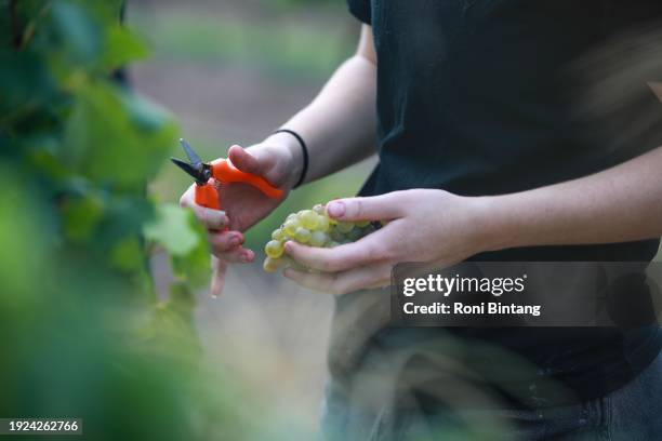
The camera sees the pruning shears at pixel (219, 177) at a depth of 1.3 metres.
